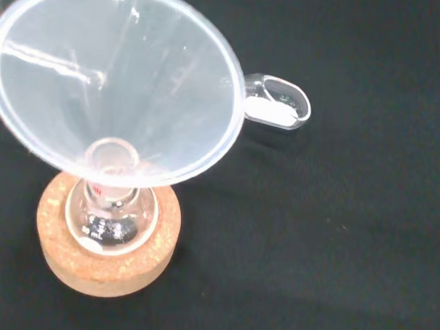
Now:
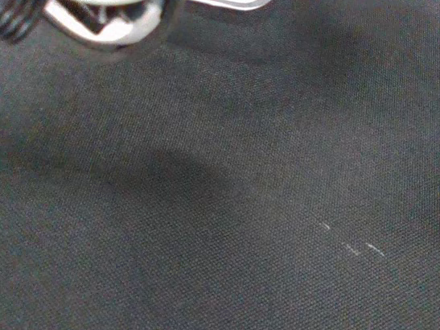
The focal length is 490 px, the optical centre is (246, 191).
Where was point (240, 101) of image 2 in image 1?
[294, 167]
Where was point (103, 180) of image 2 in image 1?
[248, 198]
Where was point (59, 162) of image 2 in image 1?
[231, 191]
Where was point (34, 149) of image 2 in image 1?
[221, 185]
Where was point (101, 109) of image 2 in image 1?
[242, 169]
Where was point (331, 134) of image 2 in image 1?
[330, 182]
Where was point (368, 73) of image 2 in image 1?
[343, 156]
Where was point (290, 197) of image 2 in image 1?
[318, 206]
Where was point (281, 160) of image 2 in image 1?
[313, 192]
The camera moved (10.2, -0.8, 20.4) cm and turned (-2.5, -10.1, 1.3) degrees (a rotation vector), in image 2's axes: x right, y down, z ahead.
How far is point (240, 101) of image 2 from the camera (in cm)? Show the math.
Same point in image 1: (294, 167)
Lens distortion: small
With the camera's turn undone = (294, 167) rotated by (2.5, 10.1, -1.3) degrees = (383, 142)
Shift in x = 383 − 240 = 143 px
Pixels from centre = 383 − 246 = 137 px
Depth = (focal length × move right − pixels from centre × move ahead) / shift = (490 × 10.2 − 137 × 20.4) / 143 = (4998 − 2794.8) / 143 = 2203.2 / 143 = 15.4 cm
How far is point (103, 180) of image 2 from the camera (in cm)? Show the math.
Same point in image 1: (248, 198)
Lens distortion: small
With the camera's turn undone = (248, 198) rotated by (2.5, 10.1, -1.3) degrees = (335, 175)
Shift in x = 335 − 103 = 232 px
Pixels from centre = 335 − 246 = 89 px
Depth = (focal length × move right − pixels from centre × move ahead) / shift = (490 × 10.2 − 89 × 20.4) / 232 = (4998 − 1815.6) / 232 = 3182.4 / 232 = 13.7 cm
